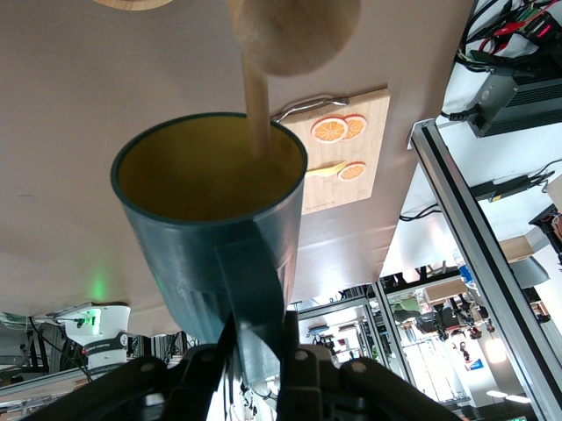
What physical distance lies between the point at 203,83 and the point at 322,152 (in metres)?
0.241

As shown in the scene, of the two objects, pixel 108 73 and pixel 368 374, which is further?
pixel 108 73

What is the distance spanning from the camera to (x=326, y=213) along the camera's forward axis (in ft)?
2.809

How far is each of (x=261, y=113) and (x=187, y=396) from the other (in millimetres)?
105

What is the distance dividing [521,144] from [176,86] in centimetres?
75.5

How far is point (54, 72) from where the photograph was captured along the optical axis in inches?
14.45

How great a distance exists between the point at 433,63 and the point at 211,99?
0.316m

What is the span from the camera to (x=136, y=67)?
1.258ft

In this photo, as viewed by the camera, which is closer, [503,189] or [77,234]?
[77,234]

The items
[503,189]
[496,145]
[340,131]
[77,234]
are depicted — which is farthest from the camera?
[503,189]

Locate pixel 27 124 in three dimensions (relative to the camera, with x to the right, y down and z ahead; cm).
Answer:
(-31.7, -11.2, 41.8)

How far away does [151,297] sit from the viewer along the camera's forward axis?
1155 millimetres

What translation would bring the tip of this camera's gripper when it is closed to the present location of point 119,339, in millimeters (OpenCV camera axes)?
(-551, 369, 993)

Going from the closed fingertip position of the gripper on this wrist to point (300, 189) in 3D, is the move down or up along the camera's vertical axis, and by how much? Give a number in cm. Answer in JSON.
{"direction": "up", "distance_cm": 7.2}

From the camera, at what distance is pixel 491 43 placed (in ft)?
1.540

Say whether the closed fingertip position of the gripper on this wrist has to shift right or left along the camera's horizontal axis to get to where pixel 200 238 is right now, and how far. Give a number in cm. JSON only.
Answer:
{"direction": "left", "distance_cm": 1.8}

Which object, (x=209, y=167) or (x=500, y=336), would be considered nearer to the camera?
(x=209, y=167)

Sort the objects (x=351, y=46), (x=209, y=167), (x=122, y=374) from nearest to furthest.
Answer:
(x=122, y=374), (x=209, y=167), (x=351, y=46)

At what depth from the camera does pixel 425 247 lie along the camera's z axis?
138.6cm

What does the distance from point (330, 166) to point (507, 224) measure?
1076 millimetres

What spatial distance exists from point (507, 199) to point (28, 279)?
54.09 inches

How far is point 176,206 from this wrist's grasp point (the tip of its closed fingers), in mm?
78

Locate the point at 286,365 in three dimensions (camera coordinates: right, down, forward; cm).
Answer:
(0.1, 5.0, 11.3)

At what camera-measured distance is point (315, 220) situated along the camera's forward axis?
882mm

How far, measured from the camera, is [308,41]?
126mm

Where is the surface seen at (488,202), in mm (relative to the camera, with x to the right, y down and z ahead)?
(644, -38, 1062)

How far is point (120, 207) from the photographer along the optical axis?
63.0 centimetres
